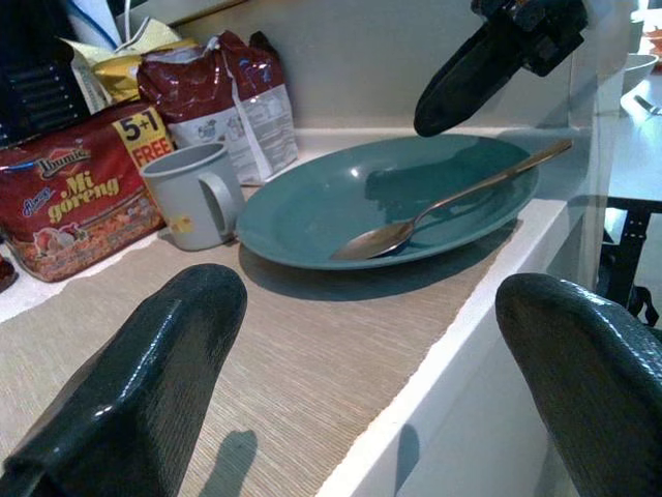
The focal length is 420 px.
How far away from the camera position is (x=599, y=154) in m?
0.367

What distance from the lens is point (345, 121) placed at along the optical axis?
1.669 ft

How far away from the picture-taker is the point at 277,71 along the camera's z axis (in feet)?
1.662

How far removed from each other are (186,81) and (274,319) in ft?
1.033

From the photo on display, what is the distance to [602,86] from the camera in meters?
0.332

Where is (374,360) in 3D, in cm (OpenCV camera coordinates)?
(1.9, 5.7, 21.4)

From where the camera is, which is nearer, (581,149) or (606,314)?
(606,314)

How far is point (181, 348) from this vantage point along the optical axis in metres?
0.070

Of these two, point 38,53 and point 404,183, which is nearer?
point 404,183

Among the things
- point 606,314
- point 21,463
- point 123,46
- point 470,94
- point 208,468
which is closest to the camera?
point 21,463

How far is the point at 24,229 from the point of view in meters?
0.364

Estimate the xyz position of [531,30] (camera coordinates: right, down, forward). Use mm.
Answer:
(106, -120, 227)

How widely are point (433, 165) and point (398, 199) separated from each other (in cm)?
5.3

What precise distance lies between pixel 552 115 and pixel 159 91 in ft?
1.261

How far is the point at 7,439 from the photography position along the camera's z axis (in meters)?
0.221

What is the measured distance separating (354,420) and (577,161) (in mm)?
293

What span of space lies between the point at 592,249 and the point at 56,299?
0.521 m

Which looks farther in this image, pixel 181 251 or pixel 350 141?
pixel 350 141

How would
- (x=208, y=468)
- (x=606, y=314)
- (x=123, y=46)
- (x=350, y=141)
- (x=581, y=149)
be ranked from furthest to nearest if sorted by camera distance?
1. (x=123, y=46)
2. (x=350, y=141)
3. (x=581, y=149)
4. (x=208, y=468)
5. (x=606, y=314)

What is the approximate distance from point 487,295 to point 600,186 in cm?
24.6

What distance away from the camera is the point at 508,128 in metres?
0.375

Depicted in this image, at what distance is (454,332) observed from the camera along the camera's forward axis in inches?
8.70

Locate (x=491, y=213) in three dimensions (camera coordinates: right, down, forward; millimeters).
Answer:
(106, -25, 287)
